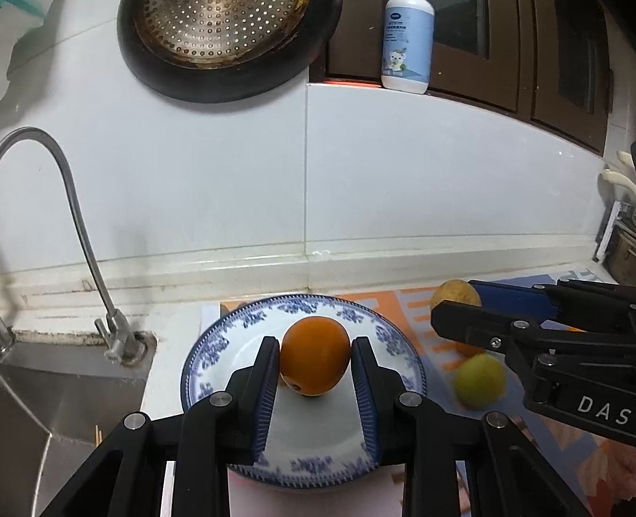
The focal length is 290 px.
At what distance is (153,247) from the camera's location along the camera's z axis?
1.032 feet

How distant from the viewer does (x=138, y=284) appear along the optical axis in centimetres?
31.8

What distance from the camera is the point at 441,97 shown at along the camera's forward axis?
1.120 ft

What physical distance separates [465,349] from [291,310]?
19.3 cm

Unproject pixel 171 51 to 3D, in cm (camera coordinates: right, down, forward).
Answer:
(-12.8, -18.4, 18.5)

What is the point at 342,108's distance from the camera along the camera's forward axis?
0.28m

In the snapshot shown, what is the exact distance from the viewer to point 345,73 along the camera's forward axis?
317 mm

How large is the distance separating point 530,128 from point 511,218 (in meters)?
0.15

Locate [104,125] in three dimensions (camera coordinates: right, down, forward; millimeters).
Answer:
(-230, -147, 230)

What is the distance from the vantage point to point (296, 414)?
21.1 centimetres

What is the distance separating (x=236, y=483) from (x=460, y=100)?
0.51 meters

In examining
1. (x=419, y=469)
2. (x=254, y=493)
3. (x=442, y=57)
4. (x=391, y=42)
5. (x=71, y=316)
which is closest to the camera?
(x=419, y=469)

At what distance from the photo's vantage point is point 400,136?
303mm

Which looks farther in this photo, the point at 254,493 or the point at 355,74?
the point at 355,74

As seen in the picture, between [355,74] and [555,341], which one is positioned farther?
[355,74]

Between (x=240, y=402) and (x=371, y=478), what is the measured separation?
157 millimetres

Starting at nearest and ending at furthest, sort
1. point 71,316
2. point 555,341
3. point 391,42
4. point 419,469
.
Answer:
point 419,469
point 555,341
point 391,42
point 71,316

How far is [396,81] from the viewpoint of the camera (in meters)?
0.29

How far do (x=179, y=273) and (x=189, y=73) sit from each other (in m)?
0.23

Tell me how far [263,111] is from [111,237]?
0.23 meters

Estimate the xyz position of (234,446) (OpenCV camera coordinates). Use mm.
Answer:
(-22, 49, 63)

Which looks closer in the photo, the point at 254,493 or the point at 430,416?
the point at 430,416

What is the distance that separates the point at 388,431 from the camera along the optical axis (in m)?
0.07
